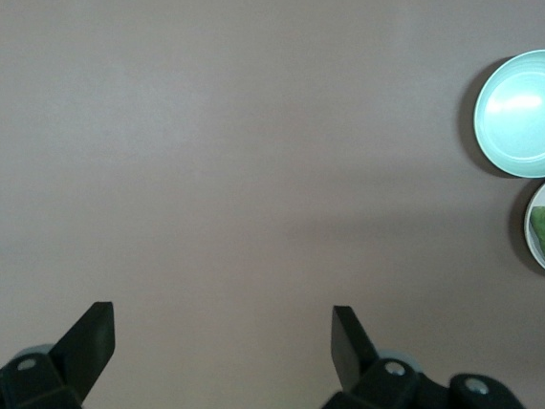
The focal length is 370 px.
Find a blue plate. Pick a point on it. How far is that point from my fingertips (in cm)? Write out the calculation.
Where the fingertips would meet: at (223, 323), depth ≈ 16.4 cm
Blue plate: at (512, 107), depth ≈ 59.6 cm
Forward = object depth - fingertip depth = 59.6 - 16.4 = 43.2 cm
Right of the fingertips ≈ 44.2 cm
Down from the fingertips ≈ -18.6 cm
Distance = sqrt(forward^2 + right^2 + down^2) = sqrt(43.2^2 + 44.2^2 + (-18.6)^2) = 64.5 cm
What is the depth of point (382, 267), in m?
0.637
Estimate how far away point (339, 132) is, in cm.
61.1
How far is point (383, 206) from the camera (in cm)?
62.4
